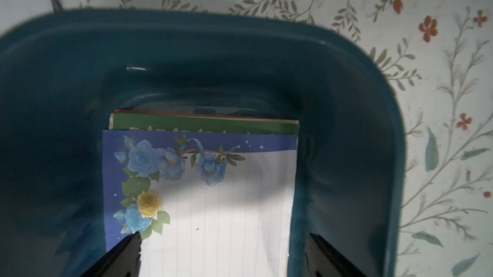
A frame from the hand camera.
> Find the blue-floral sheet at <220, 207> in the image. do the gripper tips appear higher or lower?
lower
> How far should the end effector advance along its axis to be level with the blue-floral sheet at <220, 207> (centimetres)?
3.4 centimetres
